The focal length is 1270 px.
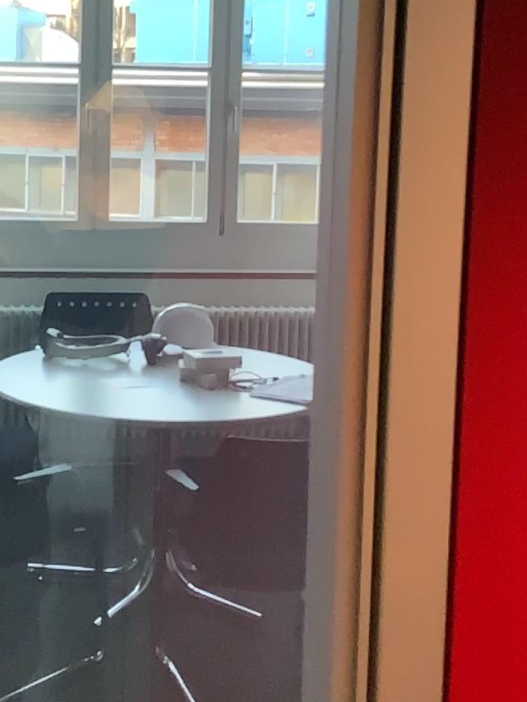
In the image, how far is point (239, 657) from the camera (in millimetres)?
3808

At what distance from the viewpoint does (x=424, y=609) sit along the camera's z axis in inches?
37.4

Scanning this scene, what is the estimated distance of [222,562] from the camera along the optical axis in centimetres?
362

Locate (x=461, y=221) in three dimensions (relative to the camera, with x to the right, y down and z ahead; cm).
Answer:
(14, -9, 90)

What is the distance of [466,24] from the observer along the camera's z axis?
2.87ft

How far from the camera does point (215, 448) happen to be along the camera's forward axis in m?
3.28

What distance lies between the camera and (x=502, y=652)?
98 centimetres

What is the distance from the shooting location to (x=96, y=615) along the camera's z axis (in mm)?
4073

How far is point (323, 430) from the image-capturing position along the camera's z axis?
940 millimetres

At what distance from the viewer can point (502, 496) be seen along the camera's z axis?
95 cm
